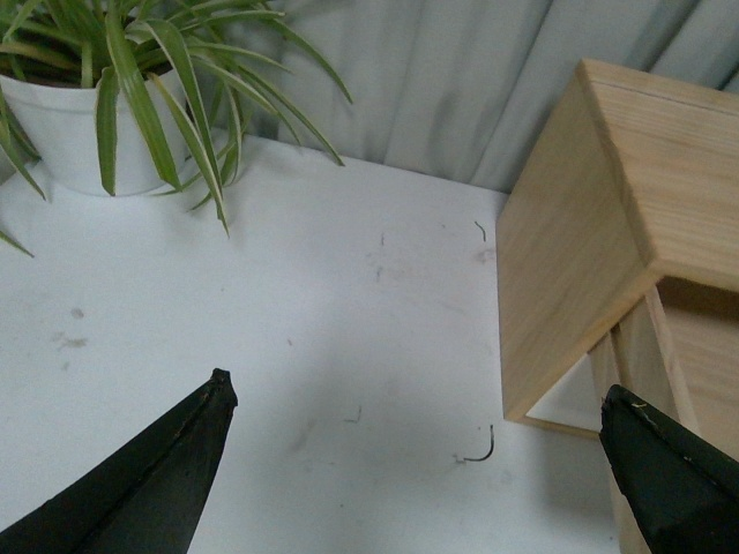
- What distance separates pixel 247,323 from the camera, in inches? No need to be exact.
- 16 inches.
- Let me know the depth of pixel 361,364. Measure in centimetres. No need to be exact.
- The depth is 41 centimetres.
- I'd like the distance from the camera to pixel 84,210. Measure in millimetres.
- 464 millimetres or so.
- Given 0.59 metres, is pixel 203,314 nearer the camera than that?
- yes
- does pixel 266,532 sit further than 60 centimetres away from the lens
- no
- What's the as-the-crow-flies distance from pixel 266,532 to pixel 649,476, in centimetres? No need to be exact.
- Roughly 29 centimetres in a straight line.
